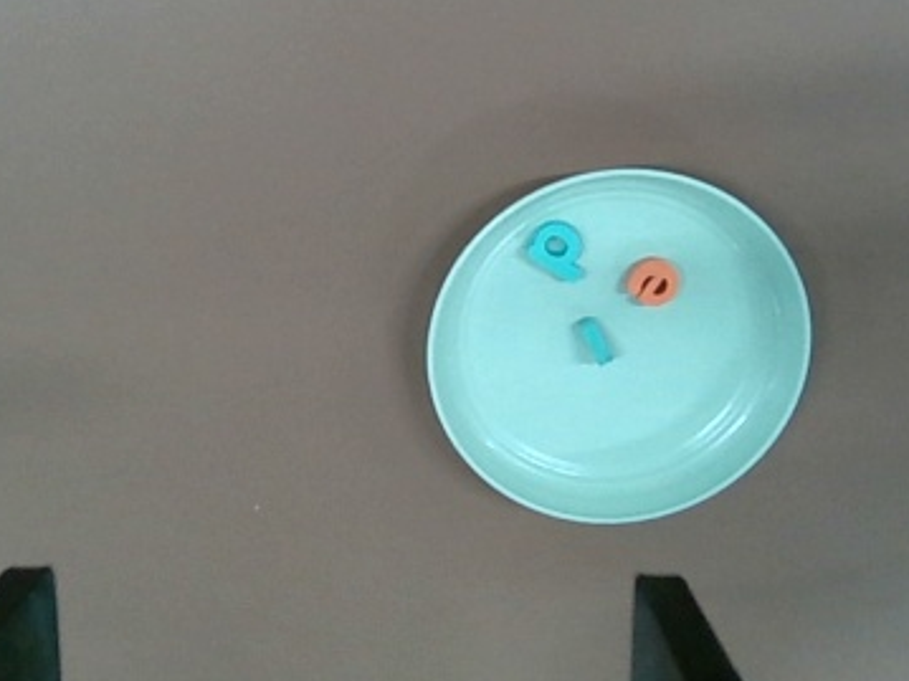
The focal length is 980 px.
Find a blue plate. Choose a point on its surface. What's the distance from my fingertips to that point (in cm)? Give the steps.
Where the fingertips would meet: at (354, 596), depth ≈ 16.4 cm
Blue plate: at (601, 406), depth ≈ 53.6 cm
Forward = object depth − fingertip depth = 53.6 − 16.4 = 37.2 cm
Right of the fingertips ≈ 11.1 cm
Down from the fingertips ≈ 3.2 cm
Total distance = √(forward² + right² + down²) = √(37.2² + 11.1² + 3.2²) = 39.0 cm
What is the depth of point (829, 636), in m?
0.586
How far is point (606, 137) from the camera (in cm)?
49.7
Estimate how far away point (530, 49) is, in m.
0.484
